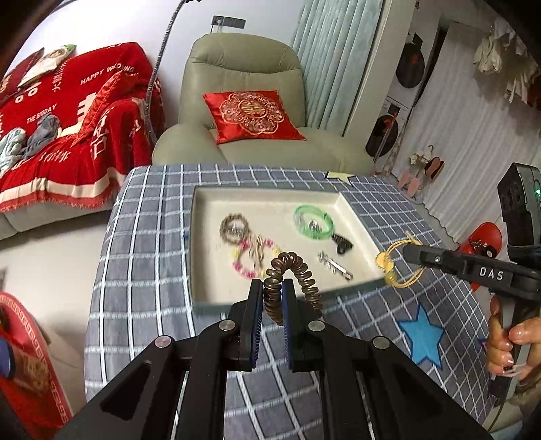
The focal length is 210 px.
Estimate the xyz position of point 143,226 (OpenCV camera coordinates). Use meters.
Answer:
(-0.201, -0.007, 0.279)

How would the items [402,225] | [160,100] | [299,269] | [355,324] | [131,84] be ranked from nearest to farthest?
[299,269]
[355,324]
[402,225]
[131,84]
[160,100]

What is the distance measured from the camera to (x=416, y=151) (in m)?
1.846

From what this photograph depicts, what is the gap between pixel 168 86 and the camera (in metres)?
1.084

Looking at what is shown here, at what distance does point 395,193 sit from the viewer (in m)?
0.578

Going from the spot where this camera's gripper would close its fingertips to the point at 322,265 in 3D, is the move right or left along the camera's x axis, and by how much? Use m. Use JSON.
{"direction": "right", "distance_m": 0.075}

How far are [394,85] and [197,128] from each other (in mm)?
1748

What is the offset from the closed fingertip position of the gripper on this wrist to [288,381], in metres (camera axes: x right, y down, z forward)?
(0.017, 0.127, 0.052)

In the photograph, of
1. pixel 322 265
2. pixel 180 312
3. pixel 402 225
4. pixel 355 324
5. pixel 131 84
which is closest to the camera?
pixel 180 312

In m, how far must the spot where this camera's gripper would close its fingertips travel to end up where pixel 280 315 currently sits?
0.021

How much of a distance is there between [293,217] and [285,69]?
1199 mm

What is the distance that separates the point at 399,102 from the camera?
1459 millimetres

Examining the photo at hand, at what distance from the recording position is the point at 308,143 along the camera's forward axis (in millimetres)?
905

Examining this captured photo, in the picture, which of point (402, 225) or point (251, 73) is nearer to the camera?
point (402, 225)

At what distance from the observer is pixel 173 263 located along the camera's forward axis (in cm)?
25.6

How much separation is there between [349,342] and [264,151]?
2.548 ft

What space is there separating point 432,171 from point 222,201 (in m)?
2.234

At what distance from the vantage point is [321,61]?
1003 millimetres

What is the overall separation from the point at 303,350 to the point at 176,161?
0.630m

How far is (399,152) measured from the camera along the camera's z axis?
2.063 metres

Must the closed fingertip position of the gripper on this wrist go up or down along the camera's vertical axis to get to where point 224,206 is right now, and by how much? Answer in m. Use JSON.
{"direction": "up", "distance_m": 0.078}

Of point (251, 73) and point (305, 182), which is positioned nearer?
point (305, 182)

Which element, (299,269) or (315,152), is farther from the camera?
(315,152)

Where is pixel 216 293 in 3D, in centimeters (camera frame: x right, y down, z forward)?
(-6.8, 7.5, 23.9)

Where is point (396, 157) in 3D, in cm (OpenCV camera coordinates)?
(150.8, -90.3, 211.1)

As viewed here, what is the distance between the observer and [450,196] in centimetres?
163.5

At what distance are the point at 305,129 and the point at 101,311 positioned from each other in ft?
3.999
